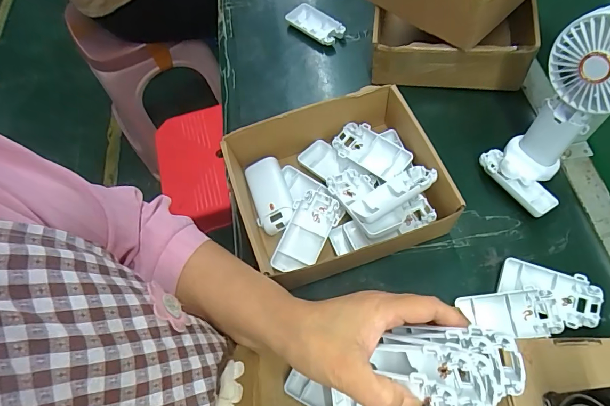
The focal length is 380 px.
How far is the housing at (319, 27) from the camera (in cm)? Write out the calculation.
Edges: (292, 9), (341, 40)
Actual size: about 9.0 cm
Size in pixels = sqrt((341 - 292)^2 + (40 - 9)^2) = 58 px
Depth = focal length * actual size / size in pixels = 380 * 9.0 / 58 = 59.0 cm
